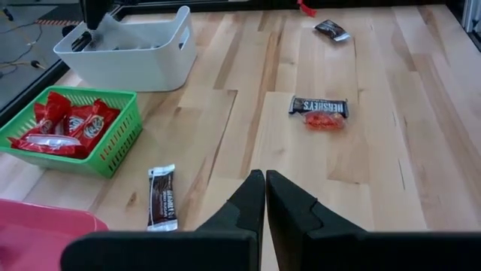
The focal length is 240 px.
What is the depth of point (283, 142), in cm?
30.7
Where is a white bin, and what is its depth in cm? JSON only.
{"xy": [151, 68], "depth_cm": 36.1}
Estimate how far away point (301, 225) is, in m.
0.061
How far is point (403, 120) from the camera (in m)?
0.308
